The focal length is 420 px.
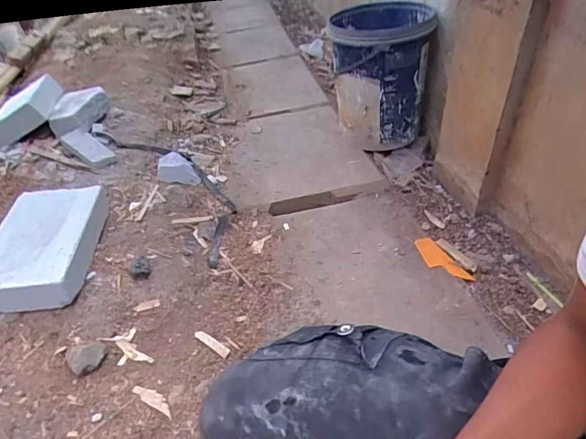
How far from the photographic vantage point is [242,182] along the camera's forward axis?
3.952 ft

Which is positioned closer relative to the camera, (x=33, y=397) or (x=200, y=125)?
(x=33, y=397)

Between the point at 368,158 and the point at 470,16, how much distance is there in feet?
1.498

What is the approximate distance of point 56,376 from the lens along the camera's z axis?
72.5cm

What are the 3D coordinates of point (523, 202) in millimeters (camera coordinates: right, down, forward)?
(511, -37, 925)

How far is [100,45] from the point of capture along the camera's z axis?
5.448ft

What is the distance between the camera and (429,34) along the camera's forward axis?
1.076m

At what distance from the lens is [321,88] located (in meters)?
1.571

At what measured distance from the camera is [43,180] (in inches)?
44.10

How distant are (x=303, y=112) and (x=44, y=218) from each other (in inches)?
35.87

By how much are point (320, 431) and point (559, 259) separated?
69.2 centimetres

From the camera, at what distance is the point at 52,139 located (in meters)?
1.214

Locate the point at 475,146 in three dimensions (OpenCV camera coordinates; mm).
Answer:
(427, -170, 979)

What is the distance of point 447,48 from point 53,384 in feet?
3.819

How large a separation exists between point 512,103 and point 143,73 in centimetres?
125.6

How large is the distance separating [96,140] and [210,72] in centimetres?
64.9

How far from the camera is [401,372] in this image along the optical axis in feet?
1.438

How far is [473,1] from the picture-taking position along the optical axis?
903mm

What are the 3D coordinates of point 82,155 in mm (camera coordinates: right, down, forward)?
(-588, -181, 1171)

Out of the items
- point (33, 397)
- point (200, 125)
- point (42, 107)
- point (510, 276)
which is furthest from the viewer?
point (200, 125)

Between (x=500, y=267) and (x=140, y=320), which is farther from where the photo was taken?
(x=500, y=267)

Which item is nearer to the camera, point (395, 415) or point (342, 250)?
point (395, 415)

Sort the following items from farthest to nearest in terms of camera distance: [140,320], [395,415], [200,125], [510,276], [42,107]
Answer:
[200,125], [42,107], [510,276], [140,320], [395,415]
